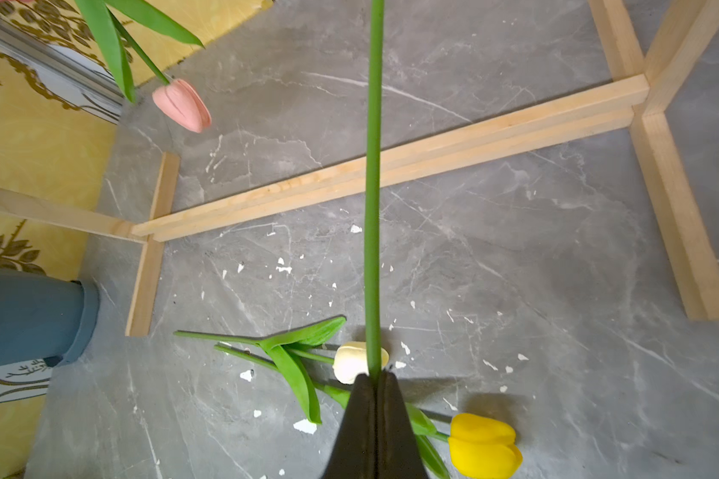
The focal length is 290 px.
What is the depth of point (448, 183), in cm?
27.4
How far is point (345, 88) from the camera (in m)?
0.368
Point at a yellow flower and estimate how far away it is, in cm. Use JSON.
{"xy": [484, 453], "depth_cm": 18.2}
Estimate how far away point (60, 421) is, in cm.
45.7
